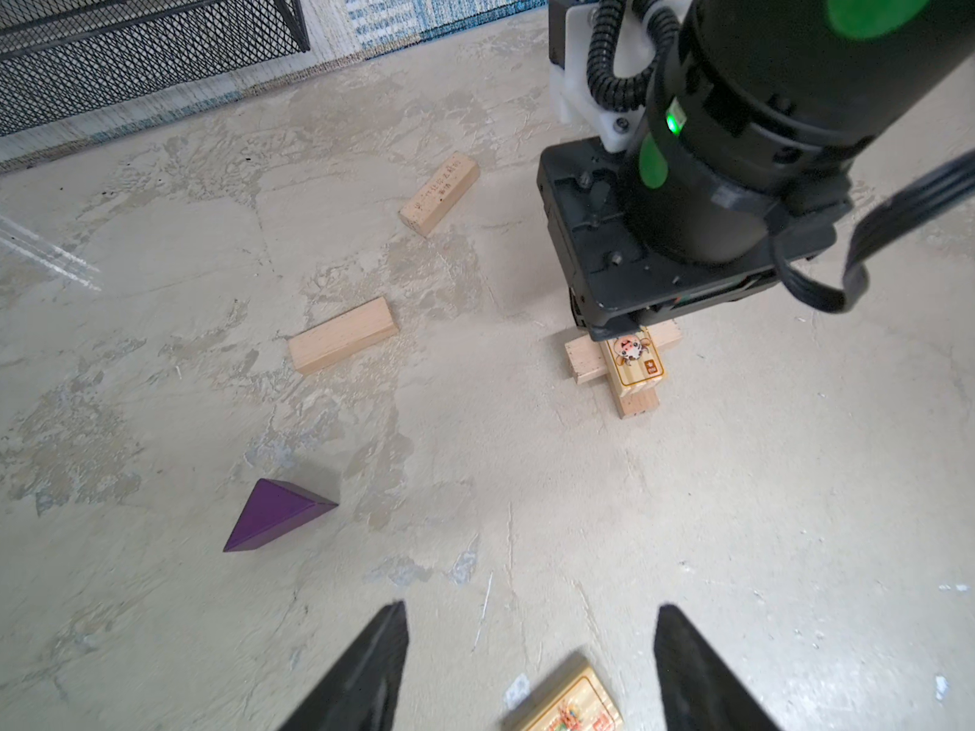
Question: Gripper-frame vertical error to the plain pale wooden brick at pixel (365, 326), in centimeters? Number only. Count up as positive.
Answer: -3.1

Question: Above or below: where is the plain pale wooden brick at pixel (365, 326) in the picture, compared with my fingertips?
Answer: above

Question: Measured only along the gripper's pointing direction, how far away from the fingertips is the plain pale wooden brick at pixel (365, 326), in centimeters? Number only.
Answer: 21.7

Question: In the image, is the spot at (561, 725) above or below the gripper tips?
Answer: below

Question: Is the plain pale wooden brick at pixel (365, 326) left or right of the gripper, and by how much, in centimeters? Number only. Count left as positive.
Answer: +11.8

